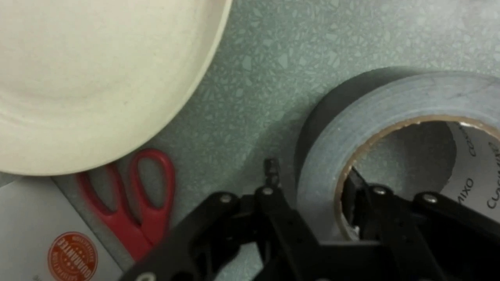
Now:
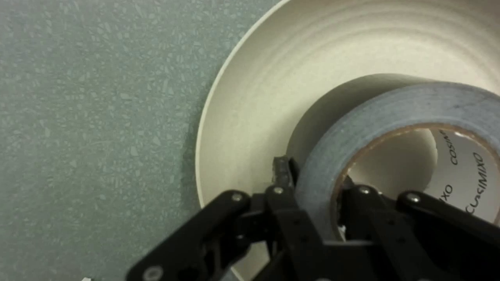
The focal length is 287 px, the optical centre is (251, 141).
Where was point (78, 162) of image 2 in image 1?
out of view
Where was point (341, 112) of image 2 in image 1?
moved
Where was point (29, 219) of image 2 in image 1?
out of view
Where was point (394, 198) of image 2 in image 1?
moved
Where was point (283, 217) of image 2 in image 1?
on the gripper
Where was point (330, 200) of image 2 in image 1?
moved
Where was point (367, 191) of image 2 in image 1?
on the gripper
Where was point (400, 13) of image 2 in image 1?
out of view
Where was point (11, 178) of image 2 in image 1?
out of view
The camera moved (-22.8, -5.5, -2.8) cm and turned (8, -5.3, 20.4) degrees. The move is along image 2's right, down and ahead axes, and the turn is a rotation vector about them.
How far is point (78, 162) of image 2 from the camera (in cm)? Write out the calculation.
Same point in image 1: out of view, so can't triangulate
Estimated depth ≈ 24.2 cm
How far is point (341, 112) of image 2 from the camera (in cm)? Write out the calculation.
Same point in image 1: it moved, so can't triangulate
Estimated depth ≈ 13.2 cm
